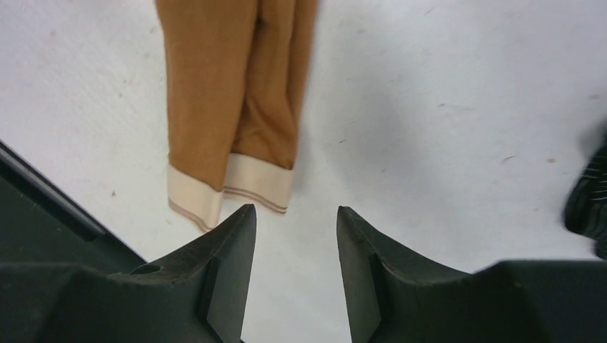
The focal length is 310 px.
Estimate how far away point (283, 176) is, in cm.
21.9
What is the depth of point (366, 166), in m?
0.23
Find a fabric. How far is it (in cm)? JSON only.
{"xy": [239, 41], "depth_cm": 17.3}
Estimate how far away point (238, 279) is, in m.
0.10
